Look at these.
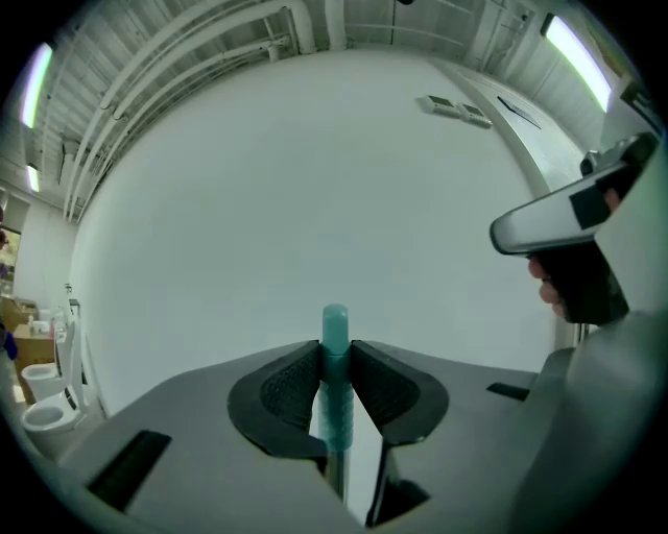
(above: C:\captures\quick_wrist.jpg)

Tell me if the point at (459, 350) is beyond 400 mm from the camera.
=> No
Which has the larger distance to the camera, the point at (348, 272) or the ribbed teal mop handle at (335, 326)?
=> The point at (348, 272)
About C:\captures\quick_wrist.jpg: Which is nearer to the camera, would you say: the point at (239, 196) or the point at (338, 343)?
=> The point at (338, 343)
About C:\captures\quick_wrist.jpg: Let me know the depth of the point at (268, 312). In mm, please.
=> About 211 mm
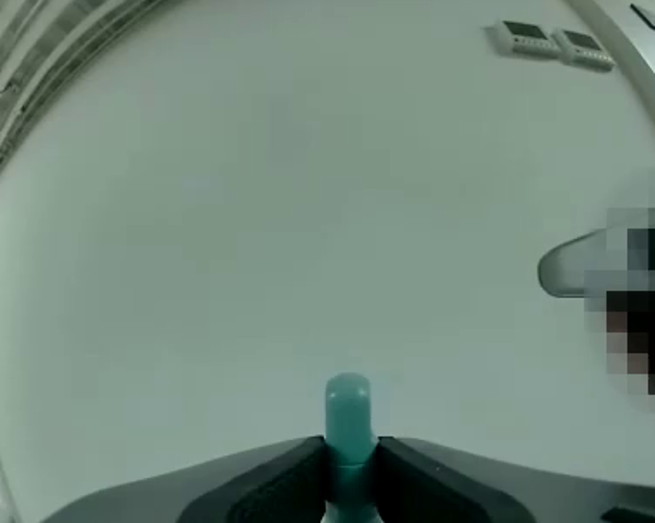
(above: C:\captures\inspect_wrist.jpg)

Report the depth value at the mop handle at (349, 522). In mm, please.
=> About 73 mm
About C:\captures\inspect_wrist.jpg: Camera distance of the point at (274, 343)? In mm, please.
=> About 277 mm
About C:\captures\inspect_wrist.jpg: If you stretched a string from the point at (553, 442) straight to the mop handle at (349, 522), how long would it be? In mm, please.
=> About 253 mm
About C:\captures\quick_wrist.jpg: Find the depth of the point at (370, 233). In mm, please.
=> About 220 mm
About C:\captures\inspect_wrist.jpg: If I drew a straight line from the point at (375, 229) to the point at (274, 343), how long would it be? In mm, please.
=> About 167 mm
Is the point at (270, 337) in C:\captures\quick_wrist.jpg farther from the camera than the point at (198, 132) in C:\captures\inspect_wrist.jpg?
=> No
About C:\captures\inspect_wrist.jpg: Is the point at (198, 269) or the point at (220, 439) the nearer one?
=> The point at (220, 439)
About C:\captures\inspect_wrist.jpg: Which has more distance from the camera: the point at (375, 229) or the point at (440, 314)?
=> The point at (375, 229)
